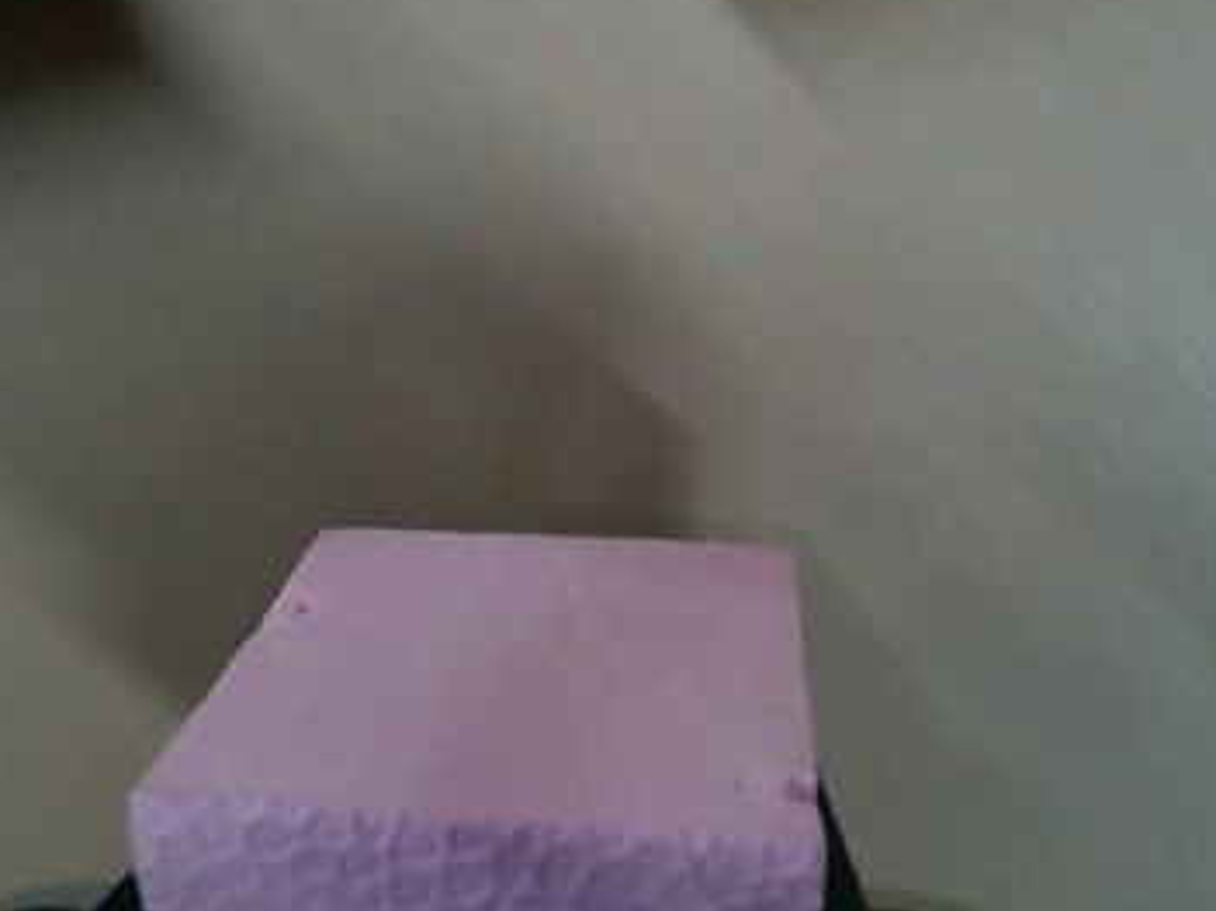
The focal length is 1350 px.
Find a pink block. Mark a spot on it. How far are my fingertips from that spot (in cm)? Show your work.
Where the fingertips would meet: pixel (522, 858), depth ≈ 16.4 cm
Pink block: pixel (483, 846), depth ≈ 11.0 cm
Ahead = object depth - fingertip depth = 11.0 - 16.4 = -5.4 cm
Right of the fingertips ≈ 0.0 cm
Down from the fingertips ≈ -2.1 cm
Distance = √(ahead² + right² + down²) = √((-5.4)² + 0.0² + (-2.1)²) = 5.8 cm
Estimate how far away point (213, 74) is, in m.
0.181
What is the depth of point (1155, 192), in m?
0.175
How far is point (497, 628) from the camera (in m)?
0.147
